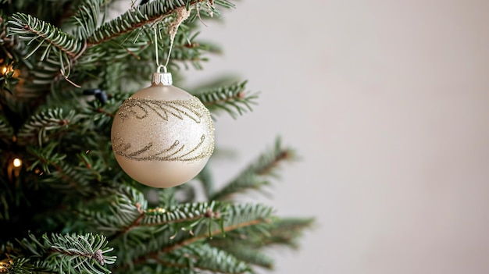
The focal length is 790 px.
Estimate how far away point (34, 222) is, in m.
0.721
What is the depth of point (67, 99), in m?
0.728
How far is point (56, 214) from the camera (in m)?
0.737
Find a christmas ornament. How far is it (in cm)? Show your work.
Position in the image: (162, 135)
Edges: (161, 186), (165, 69)
Size in pixels = √((165 − 161)² + (186 − 69)²) = 117 px
Real size ≈ 9.1 cm
Depth = focal length × real size / size in pixels = 790 × 9.1 / 117 = 61.4 cm
